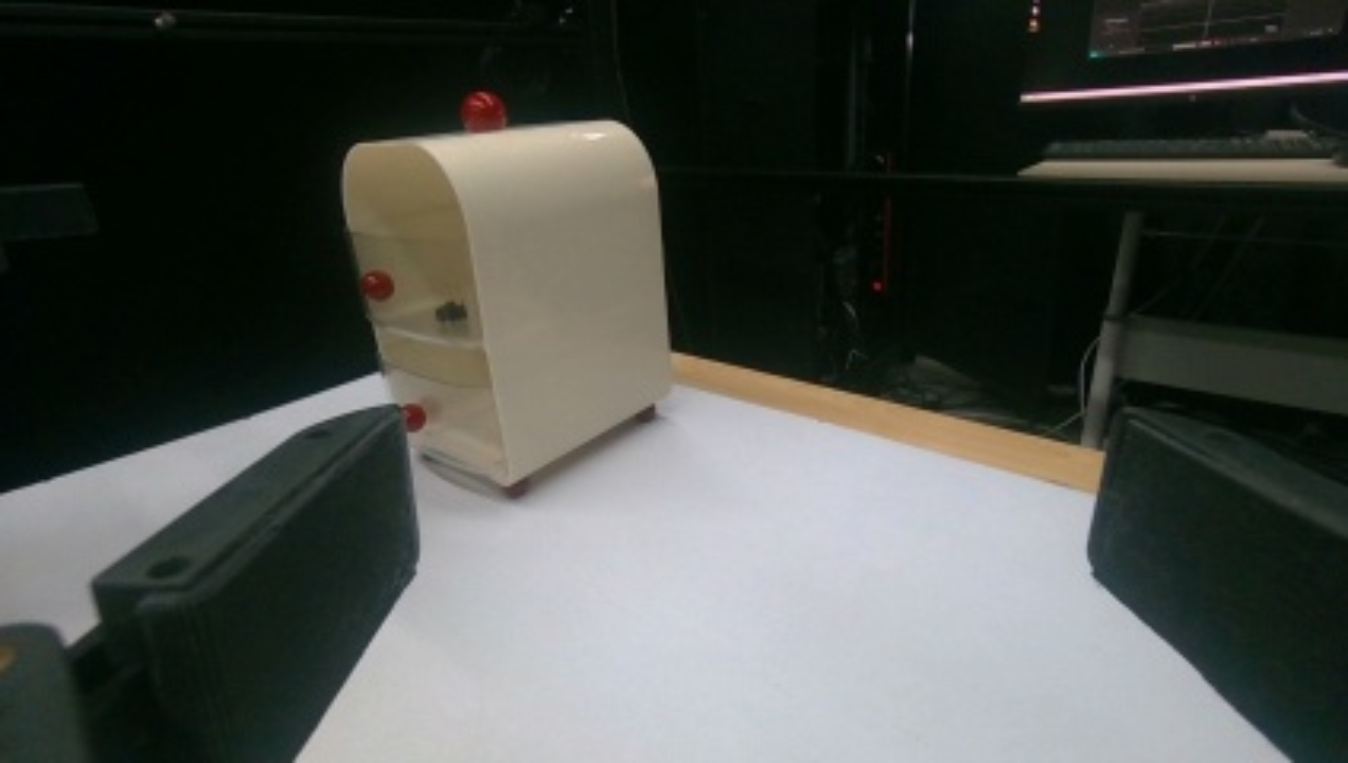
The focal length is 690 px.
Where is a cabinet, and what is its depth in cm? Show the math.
Pixel: (526, 287)
Endpoints: (494, 132), (528, 474)
Apparent size = √((528 − 494)² + (474 − 132)²) = 344 px
Physical size ≈ 19.8 cm
Distance = focal length × physical size / apparent size = 690 × 19.8 / 344 = 39.7 cm
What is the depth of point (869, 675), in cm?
28.1
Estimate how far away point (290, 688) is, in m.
0.065
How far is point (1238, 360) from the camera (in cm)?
126.8
